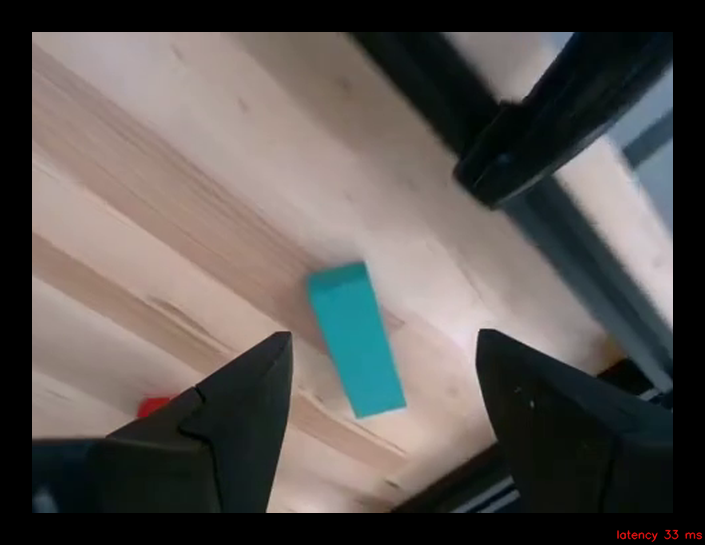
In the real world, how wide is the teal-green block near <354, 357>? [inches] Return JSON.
{"result_in": 1.0}
